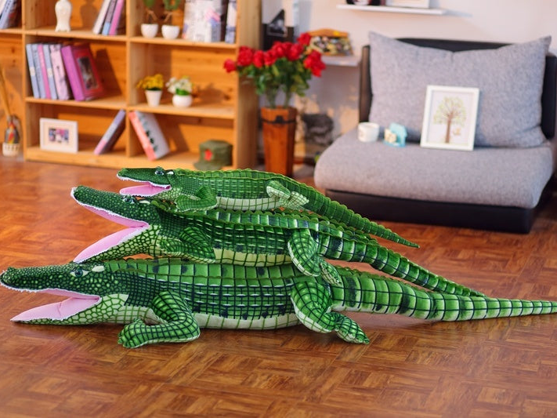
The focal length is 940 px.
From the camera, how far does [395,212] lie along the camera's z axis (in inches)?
180

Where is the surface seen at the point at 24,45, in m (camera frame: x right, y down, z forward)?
(-1.47, -0.95, 5.49)

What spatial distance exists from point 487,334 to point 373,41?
2.35 metres

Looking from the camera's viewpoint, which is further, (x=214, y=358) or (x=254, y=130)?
(x=254, y=130)

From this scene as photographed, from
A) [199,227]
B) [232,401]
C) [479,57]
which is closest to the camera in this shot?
[232,401]

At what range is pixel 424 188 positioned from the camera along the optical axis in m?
4.46

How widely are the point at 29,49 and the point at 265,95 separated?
1.40m

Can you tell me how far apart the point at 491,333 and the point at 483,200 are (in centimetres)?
131

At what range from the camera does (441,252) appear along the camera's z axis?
4155 millimetres

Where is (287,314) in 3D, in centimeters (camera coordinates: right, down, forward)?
(3, 35, 314)

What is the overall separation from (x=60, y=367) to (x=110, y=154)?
2.93m

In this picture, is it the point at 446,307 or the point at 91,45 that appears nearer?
the point at 446,307

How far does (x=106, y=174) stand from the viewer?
5375mm

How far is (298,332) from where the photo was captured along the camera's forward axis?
125 inches

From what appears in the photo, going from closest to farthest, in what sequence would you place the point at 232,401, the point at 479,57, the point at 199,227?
the point at 232,401
the point at 199,227
the point at 479,57

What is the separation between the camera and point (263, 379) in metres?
2.79

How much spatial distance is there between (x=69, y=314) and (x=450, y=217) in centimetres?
211

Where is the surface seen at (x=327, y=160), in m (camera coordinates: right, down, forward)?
(0.24, -0.24, 4.64)

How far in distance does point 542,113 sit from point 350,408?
2.92 m

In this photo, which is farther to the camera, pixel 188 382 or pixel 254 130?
pixel 254 130

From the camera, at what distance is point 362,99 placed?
17.3 feet

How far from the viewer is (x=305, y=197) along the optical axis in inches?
128

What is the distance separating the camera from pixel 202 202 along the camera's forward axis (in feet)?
10.1
